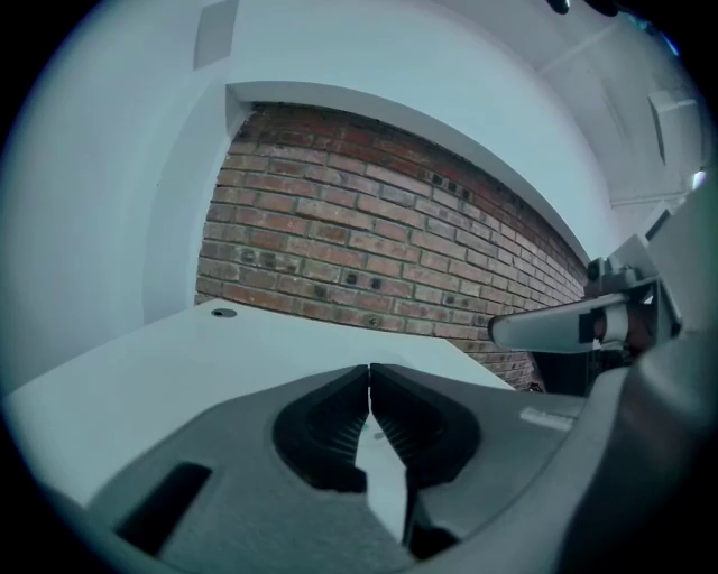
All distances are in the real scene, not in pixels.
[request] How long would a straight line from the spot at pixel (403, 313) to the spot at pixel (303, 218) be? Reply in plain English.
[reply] In the real scene, the spot at pixel (403, 313) and the spot at pixel (303, 218) are separated by 429 mm, point to point.
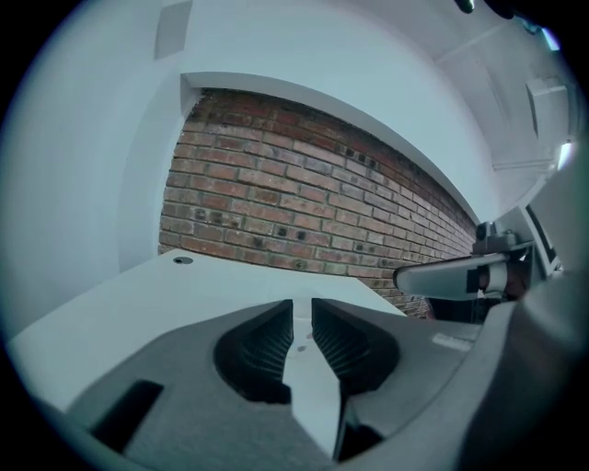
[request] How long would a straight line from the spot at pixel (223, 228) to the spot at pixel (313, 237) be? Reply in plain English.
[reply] In the real scene, the spot at pixel (223, 228) and the spot at pixel (313, 237) are separated by 350 mm, point to point.
